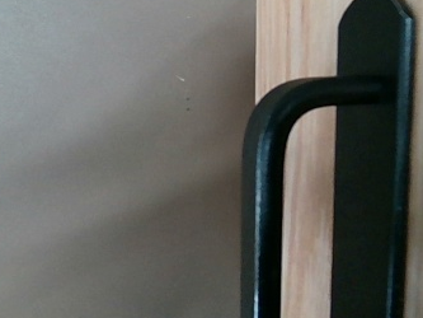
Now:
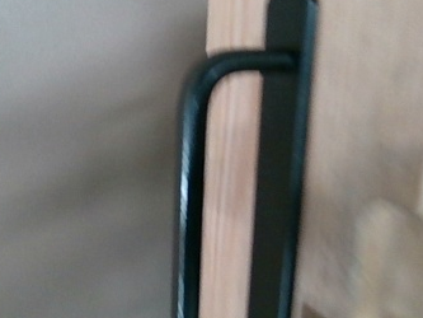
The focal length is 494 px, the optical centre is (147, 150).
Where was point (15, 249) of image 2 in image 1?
out of view
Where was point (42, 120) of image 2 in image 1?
out of view
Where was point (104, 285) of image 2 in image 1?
out of view
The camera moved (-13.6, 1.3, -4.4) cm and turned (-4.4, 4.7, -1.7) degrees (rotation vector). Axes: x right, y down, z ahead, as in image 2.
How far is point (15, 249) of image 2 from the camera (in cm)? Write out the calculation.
Same point in image 1: out of view, so can't triangulate
Estimated depth ≈ 39.1 cm
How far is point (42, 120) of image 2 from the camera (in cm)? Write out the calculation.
Same point in image 1: out of view, so can't triangulate
Estimated depth ≈ 37.1 cm
